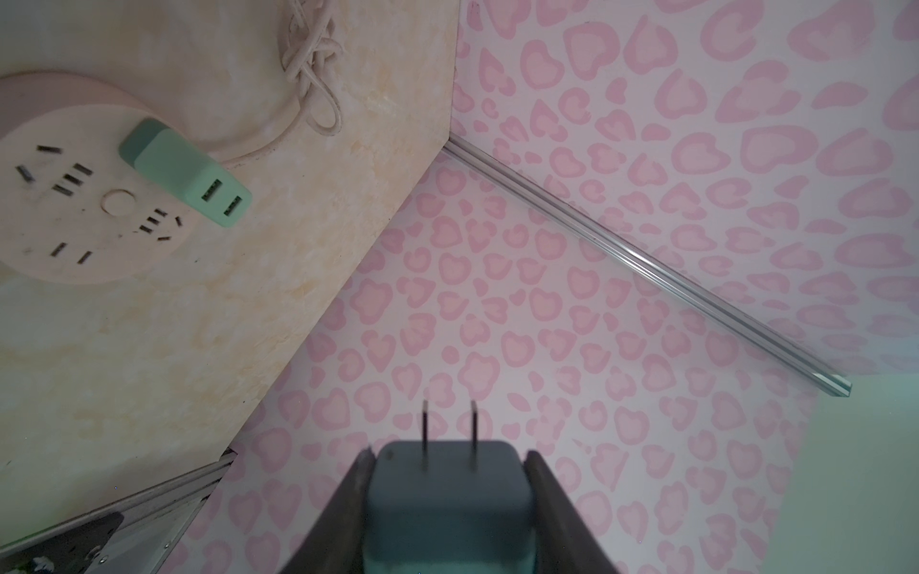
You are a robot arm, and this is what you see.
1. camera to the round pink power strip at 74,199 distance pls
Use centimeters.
About 16.1 centimeters from the camera.
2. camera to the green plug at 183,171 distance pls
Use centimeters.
About 16.3 centimeters from the camera.
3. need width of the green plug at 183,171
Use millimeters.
The green plug at 183,171: about 25 millimeters.
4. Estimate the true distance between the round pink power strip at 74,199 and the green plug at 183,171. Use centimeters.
Just about 5.5 centimeters.
